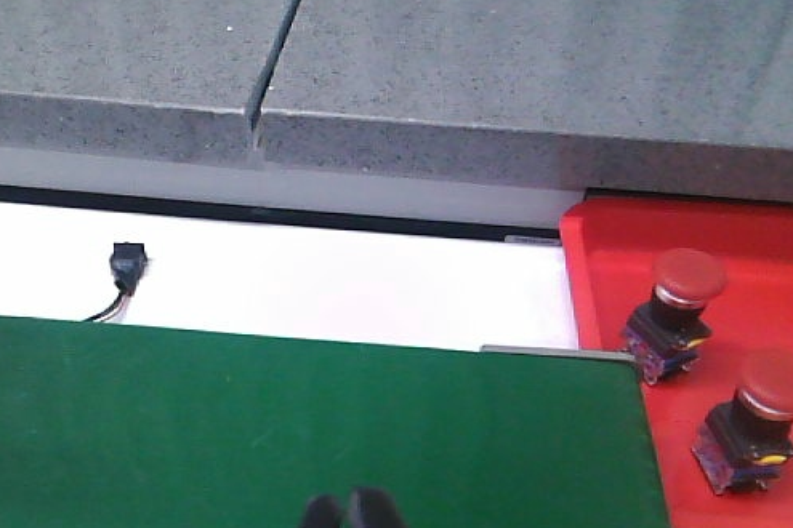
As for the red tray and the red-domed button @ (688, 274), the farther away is the red tray.
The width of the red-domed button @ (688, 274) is 0.035 meters.
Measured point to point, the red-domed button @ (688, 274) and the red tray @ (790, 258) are 0.162 meters apart.
